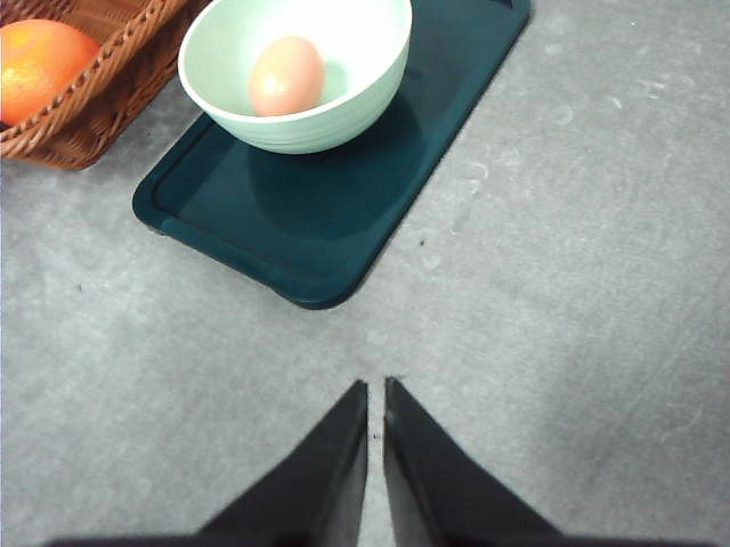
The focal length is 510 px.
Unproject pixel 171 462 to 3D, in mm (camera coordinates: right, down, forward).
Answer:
(-98, 92, 251)

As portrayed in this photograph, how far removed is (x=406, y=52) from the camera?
28.0 centimetres

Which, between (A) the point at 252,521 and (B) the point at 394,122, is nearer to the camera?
(A) the point at 252,521

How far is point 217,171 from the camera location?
0.329 m

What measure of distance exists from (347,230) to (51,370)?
0.180m

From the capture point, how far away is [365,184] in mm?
305

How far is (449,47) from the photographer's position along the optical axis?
1.132 feet

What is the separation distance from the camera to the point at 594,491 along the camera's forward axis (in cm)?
21.6

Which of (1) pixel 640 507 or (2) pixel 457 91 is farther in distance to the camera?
(2) pixel 457 91

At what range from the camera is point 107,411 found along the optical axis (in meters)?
0.268

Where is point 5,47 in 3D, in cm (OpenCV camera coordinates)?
(-21.9, -13.3, 30.4)

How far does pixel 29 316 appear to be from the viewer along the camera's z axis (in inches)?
11.99

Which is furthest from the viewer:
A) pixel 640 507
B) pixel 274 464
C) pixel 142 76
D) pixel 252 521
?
pixel 142 76

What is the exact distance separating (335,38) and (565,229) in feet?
0.627

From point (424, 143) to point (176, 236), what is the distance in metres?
0.158

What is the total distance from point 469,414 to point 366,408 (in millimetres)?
142

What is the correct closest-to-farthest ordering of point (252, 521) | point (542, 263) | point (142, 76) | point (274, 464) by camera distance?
1. point (252, 521)
2. point (274, 464)
3. point (542, 263)
4. point (142, 76)

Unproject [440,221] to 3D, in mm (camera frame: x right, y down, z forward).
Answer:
(37, -28, 288)

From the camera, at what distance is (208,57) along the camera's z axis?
30.1 centimetres

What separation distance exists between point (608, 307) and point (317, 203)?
16.6 cm

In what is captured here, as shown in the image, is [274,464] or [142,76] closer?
[274,464]

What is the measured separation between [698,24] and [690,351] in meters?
0.219

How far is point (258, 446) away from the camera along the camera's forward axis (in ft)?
0.811
